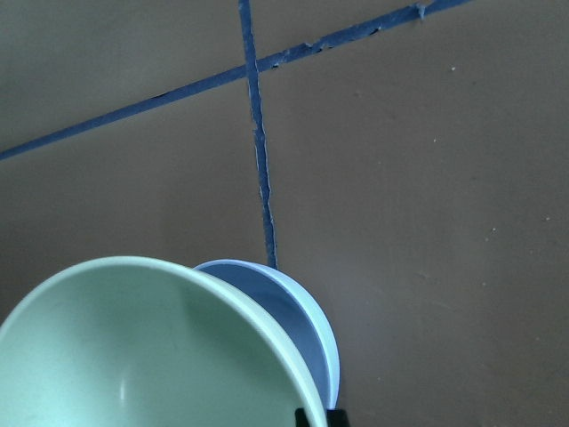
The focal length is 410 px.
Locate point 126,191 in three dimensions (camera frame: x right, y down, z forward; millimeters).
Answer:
(-150, -19, 389)

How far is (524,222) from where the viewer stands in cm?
23.4

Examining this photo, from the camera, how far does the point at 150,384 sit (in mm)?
200

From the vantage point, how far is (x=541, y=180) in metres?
0.229

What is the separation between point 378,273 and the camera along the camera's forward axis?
27.6 cm

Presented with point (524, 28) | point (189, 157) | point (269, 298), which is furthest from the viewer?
point (189, 157)

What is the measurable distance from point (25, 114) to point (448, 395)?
0.504m

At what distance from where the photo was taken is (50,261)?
1.473ft

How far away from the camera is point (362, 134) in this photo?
0.912 ft

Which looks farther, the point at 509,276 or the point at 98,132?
the point at 98,132

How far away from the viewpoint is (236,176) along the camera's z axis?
329 mm

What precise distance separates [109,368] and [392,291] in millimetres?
173

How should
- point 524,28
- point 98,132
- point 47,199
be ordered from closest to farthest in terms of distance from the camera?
point 524,28 < point 98,132 < point 47,199

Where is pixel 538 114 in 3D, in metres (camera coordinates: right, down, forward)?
(0.141, -0.055, 0.229)

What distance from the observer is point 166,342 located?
0.195m

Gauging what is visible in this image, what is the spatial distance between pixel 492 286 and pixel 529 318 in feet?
0.085

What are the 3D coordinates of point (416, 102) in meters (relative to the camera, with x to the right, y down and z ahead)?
(0.083, -0.069, 0.261)

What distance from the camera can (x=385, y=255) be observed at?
0.273 metres

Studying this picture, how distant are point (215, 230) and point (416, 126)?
0.176m

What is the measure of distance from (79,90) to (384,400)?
400 mm

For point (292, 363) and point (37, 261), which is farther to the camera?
point (37, 261)

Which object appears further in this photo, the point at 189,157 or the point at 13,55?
the point at 13,55

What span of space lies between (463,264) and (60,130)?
411 mm
